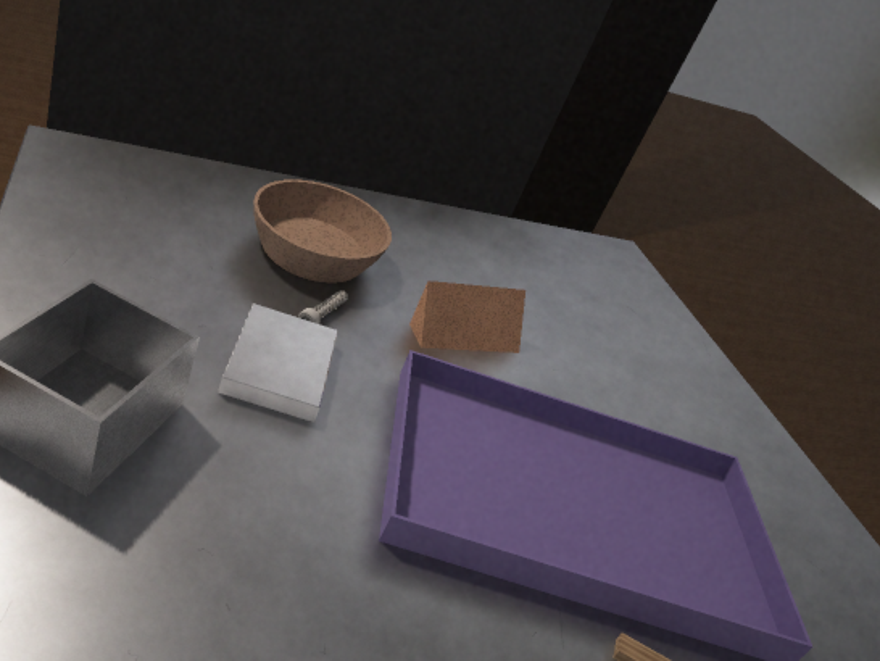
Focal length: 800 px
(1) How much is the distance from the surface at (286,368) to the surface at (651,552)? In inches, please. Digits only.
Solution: 12.5
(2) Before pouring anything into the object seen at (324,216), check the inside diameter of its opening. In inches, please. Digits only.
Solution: 5.3
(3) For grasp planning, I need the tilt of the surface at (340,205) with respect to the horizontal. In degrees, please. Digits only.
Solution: 70
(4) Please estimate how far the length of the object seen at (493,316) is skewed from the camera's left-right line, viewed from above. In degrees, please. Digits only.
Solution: 21
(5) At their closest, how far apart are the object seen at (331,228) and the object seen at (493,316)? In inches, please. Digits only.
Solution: 2.4
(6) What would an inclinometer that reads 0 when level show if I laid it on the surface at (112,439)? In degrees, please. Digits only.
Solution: 90
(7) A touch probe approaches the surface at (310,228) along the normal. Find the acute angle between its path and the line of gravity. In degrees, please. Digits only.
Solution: 0
